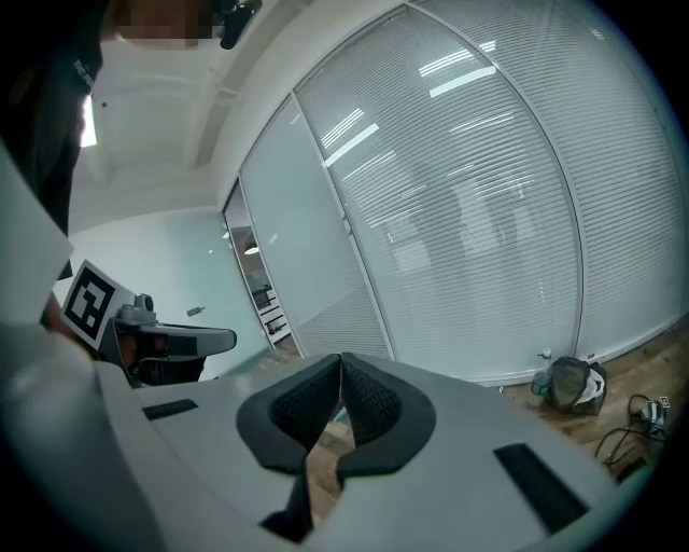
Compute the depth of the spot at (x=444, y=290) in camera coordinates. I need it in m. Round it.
Roughly 0.74 m.
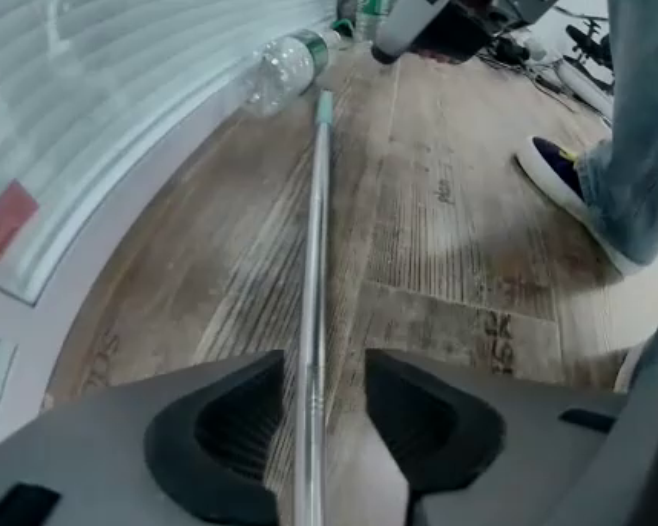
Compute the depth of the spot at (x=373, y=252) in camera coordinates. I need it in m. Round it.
Roughly 0.21 m.
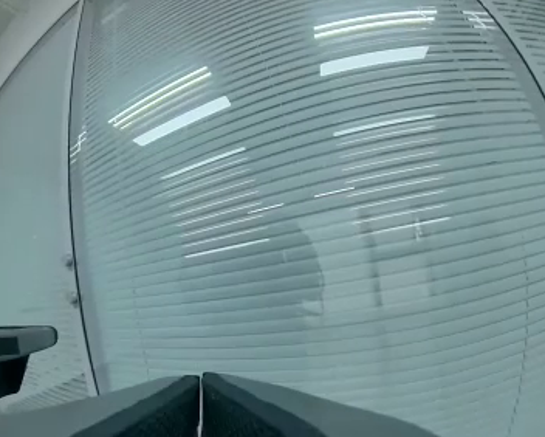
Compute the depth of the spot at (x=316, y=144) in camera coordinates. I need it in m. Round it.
Roughly 0.38 m.
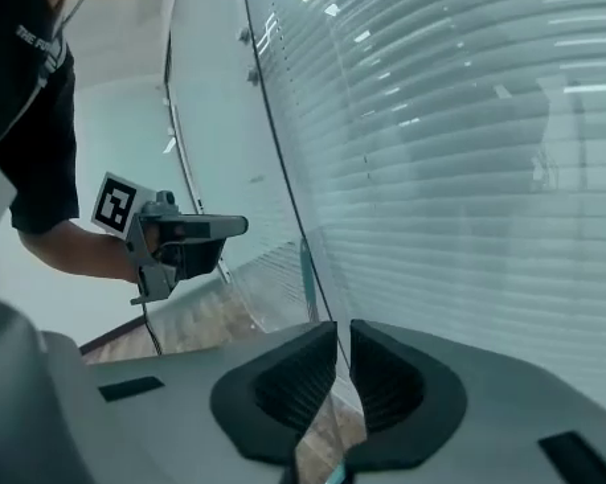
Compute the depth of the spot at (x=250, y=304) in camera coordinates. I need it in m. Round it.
Roughly 1.36 m.
